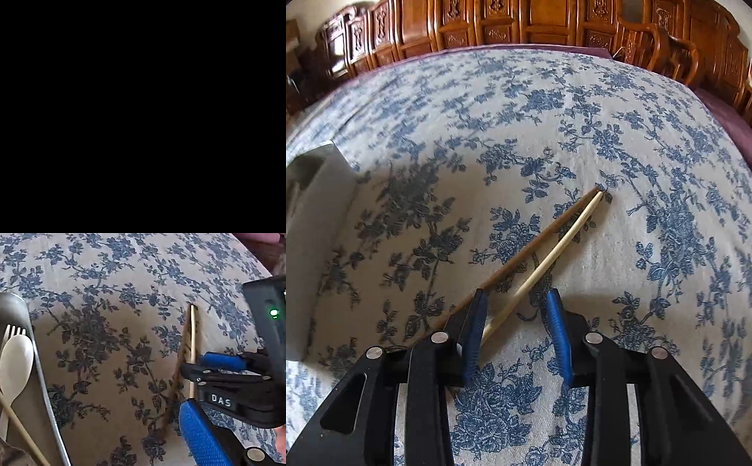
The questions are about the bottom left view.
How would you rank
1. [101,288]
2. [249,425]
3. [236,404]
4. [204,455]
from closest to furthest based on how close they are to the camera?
1. [204,455]
2. [236,404]
3. [249,425]
4. [101,288]

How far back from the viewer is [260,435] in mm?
274

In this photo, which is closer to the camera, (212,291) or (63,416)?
(63,416)

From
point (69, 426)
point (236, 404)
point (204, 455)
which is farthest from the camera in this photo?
point (69, 426)

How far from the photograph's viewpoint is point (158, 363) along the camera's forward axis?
0.950ft

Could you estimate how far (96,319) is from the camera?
0.983ft

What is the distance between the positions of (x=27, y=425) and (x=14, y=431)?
0.01 meters

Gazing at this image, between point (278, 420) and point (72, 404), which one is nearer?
point (278, 420)

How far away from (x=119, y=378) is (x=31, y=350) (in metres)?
0.09

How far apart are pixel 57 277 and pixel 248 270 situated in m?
0.39

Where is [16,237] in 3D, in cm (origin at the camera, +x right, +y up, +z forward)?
(-20.2, 18.5, 35.3)

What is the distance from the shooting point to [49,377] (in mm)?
240

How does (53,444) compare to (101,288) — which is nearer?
(53,444)

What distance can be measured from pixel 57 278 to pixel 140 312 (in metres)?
0.12

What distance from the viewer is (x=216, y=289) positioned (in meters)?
0.41

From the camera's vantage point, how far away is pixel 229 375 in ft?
0.70

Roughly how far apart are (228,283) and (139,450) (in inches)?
13.29

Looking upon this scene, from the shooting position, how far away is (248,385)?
0.632 feet

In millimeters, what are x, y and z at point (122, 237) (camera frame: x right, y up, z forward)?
(-31, 200, 428)

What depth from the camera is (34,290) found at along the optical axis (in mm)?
298

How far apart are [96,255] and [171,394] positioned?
0.791 feet

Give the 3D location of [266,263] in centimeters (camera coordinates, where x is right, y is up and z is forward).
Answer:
(68.0, 43.2, 119.0)

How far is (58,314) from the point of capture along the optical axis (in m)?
0.29
